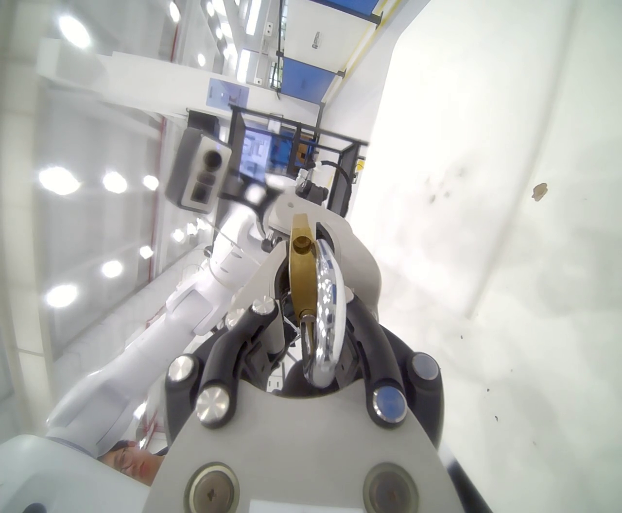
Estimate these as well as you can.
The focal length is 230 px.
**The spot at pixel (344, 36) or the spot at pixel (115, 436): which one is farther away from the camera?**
The spot at pixel (344, 36).

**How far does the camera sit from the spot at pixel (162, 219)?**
5.19 m.

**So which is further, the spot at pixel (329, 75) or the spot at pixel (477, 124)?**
The spot at pixel (329, 75).

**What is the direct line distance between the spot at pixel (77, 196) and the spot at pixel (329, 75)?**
4.30 m.

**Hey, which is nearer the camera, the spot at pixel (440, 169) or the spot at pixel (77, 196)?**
The spot at pixel (440, 169).

